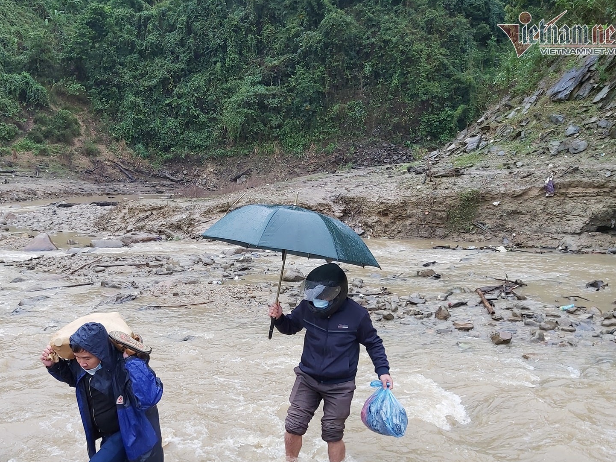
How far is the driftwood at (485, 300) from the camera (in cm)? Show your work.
Endpoints: (476, 288), (494, 314)
True span ~ 45.0 cm
Span in the image = sqrt((494 - 476)**2 + (314 - 288)**2) = 32 px
Focal length ~ 550 px
Depth = focal length * true span / span in the image = 550 * 45.0 / 32 = 773.4 cm
